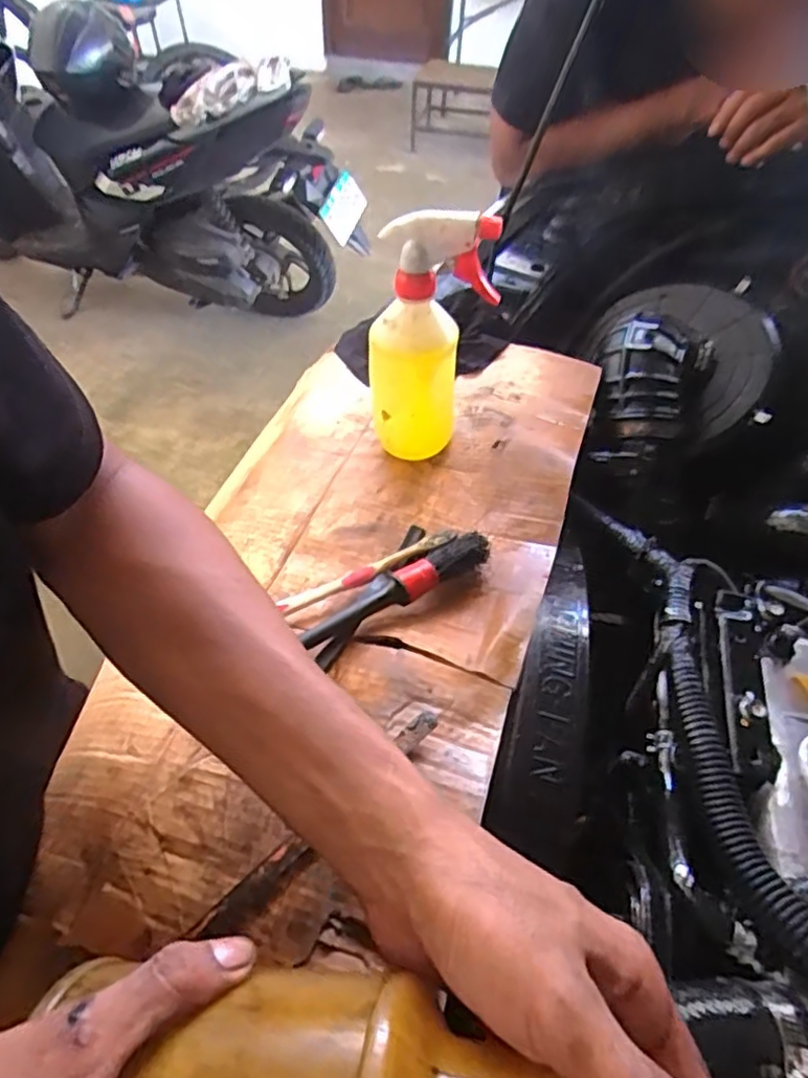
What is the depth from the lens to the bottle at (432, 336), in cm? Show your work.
Edges: (443, 210), (418, 462)
Real span parallel to the image plane ~ 20.2 cm
Span in pixels = sqrt((443 - 418)**2 + (462 - 210)**2) = 253 px
Focal length ~ 670 px
Depth = focal length * real span / span in pixels = 670 * 20.2 / 253 = 53.5 cm
